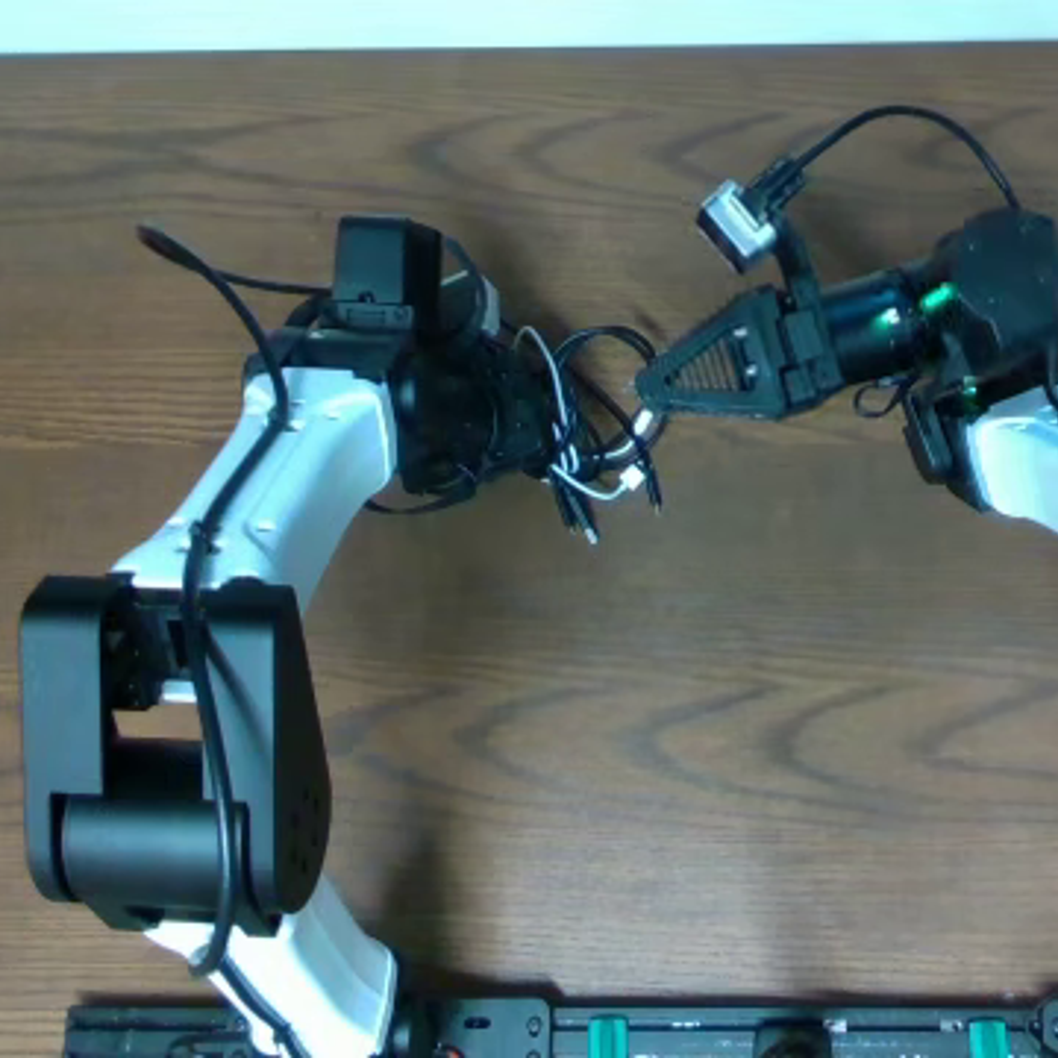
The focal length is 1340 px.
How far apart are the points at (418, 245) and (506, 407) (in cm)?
12.1
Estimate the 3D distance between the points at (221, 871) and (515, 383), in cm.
40.4
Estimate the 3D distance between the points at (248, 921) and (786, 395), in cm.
37.3
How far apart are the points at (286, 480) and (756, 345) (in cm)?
27.6
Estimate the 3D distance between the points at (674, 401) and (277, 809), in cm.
33.1
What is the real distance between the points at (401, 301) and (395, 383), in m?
0.079
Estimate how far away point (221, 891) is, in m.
0.478
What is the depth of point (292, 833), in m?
0.490
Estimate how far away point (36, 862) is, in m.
0.477
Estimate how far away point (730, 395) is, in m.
0.718
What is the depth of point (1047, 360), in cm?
73.7
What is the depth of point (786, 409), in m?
0.713
